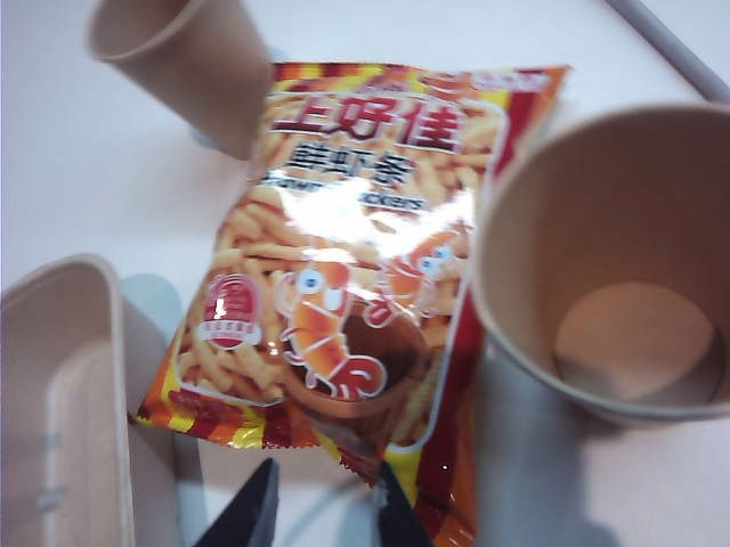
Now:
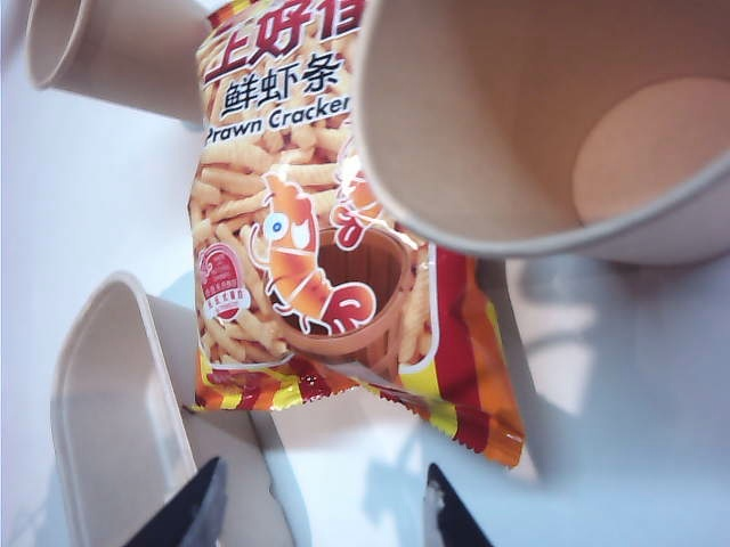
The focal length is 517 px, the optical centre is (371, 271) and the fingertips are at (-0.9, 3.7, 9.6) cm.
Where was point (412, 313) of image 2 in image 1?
[415, 401]
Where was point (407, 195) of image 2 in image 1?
[499, 317]
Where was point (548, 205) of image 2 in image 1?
[541, 342]
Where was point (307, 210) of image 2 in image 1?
[344, 279]
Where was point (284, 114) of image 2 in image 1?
[346, 189]
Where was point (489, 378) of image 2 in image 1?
[461, 478]
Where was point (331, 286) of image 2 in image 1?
[347, 353]
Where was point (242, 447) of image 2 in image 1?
[163, 469]
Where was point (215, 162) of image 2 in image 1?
[264, 202]
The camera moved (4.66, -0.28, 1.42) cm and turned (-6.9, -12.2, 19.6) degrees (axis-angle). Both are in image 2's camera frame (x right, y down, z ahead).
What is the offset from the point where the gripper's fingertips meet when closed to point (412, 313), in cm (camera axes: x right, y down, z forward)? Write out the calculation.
Same point in image 1: (415, 401)
Lens distortion: small
With the camera's turn undone = (415, 401) rotated by (6.9, 12.2, -19.6) degrees = (558, 300)
Disparity in x = 558 − 412 = 146 px
Pixels from centre = 558 − 371 = 187 px
Depth = (focal length × move right − pixels from centre × move ahead) / disparity = (517 × 4.66 − 187 × 1.42) / 146 = (2409.22 − 265.54) / 146 = 2143.68 / 146 = 14.7 cm
Right of the camera = (x − centre x) × depth / focal length = (412 − 371) × 14.7 / 517 = 1.2 cm
Down from the camera = (y − centre y) × depth / focal length = (313 − 271) × 14.7 / 517 = 1.2 cm
From the fingertips = (right, down, depth) − fingertips = (1.2, 1.2, 14.7) − (-0.9, 3.7, 9.6) = (2.1, -2.5, 5.1) cm
If I closed now, would that point be between the fingertips? no
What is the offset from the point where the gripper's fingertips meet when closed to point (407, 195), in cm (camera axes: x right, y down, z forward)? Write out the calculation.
Same point in image 1: (499, 317)
Lens distortion: small
With the camera's turn undone = (499, 317) rotated by (6.9, 12.2, -19.6) degrees = (621, 188)
Disparity in x = 621 − 407 = 214 px
Pixels from centre = 621 − 371 = 250 px
Depth = (focal length × move right − pixels from centre × move ahead) / disparity = (517 × 4.66 − 250 × 1.42) / 214 = (2409.22 − 355) / 214 = 2054.22 / 214 = 9.6 cm
Right of the camera = (x − centre x) × depth / focal length = (407 − 371) × 9.6 / 517 = 0.7 cm
Down from the camera = (y − centre y) × depth / focal length = (195 − 271) × 9.6 / 517 = -1.4 cm
From the fingertips = (right, down, depth) − fingertips = (0.7, -1.4, 9.6) − (-0.9, 3.7, 9.6) = (1.6, -5.1, 0.0) cm
If I closed now, would that point be between the fingertips? no
